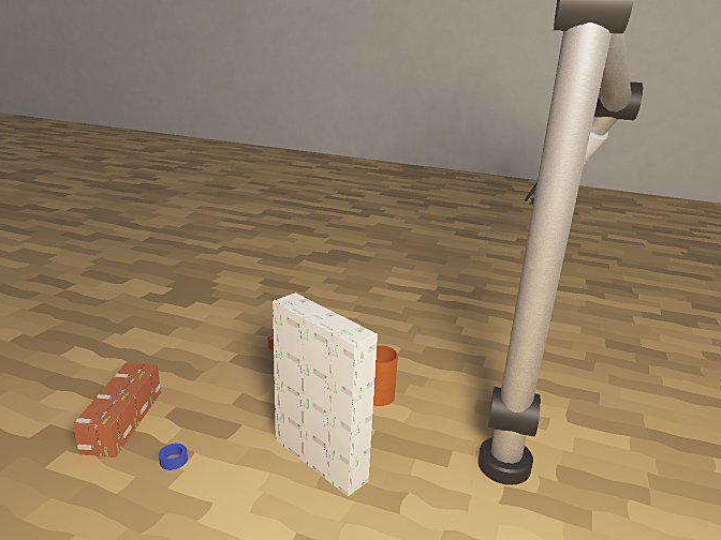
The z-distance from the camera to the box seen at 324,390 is 0.93 m.
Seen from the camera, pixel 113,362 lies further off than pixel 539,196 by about 0.53 m.
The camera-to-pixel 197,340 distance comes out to 1.43 m.
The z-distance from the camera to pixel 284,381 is 1.01 m.
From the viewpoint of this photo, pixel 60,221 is 2.21 m away.
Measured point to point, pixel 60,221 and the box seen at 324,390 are 1.72 m apart.
